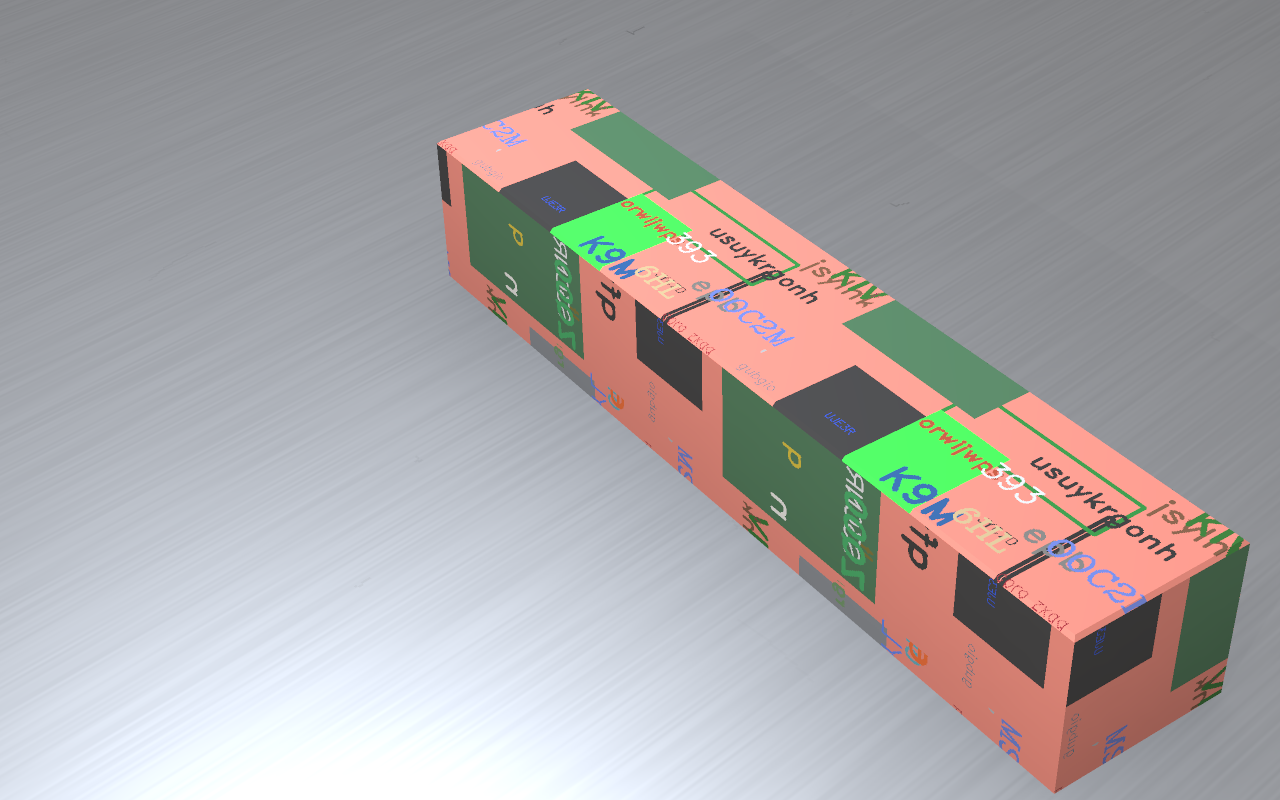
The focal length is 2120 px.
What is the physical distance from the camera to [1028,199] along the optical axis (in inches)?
21.05

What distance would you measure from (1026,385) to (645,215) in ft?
0.306

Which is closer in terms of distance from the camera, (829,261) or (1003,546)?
(1003,546)

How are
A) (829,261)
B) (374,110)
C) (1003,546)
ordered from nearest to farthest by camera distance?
(1003,546), (829,261), (374,110)

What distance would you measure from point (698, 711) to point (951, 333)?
0.441 feet

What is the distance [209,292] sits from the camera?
0.510 metres

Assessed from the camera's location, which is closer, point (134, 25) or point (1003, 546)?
point (1003, 546)

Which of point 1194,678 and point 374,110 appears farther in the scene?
point 374,110

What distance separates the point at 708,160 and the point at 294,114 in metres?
0.116

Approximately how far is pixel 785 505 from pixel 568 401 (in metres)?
0.074

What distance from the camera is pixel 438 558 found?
0.430 m

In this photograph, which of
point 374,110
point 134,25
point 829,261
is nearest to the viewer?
point 829,261

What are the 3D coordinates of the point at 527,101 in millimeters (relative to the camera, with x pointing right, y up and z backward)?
(-31, 82, -582)

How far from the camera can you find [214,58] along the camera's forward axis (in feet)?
1.991

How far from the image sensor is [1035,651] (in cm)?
36.3

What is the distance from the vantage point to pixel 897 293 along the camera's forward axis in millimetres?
503

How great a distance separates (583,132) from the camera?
491 mm

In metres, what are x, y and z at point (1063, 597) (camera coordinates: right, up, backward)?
(0.072, -0.034, -0.360)

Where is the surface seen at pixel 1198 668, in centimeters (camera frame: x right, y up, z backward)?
(10.1, -4.9, -38.3)

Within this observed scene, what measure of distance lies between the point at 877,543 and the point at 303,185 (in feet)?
0.722

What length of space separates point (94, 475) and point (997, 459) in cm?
19.4

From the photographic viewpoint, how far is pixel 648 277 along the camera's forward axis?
44.2 centimetres

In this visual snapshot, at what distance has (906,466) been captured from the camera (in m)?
0.390
